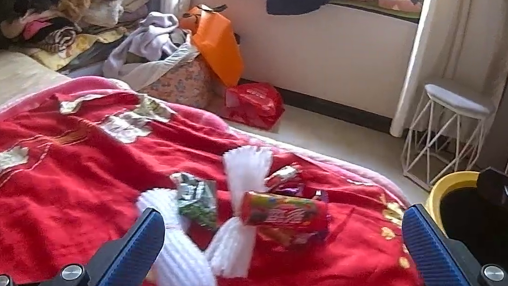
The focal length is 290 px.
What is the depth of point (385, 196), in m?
0.40
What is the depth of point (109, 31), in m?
1.45
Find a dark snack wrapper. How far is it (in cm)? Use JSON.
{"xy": [196, 195], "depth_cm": 31.5}
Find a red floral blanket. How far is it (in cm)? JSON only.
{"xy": [56, 178], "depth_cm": 33.0}
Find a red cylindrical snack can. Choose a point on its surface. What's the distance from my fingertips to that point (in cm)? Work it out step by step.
Where the fingertips would meet: pixel (279, 208), depth ≈ 13.1 cm
Red cylindrical snack can: pixel (262, 210), depth ≈ 27.5 cm
Ahead = object depth - fingertip depth = 27.5 - 13.1 = 14.4 cm
Right of the fingertips ≈ -1.7 cm
Down from the fingertips ≈ 4.1 cm
Distance = √(ahead² + right² + down²) = √(14.4² + (-1.7)² + 4.1²) = 15.1 cm
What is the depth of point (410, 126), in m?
1.30
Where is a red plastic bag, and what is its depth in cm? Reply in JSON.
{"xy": [254, 105], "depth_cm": 156.1}
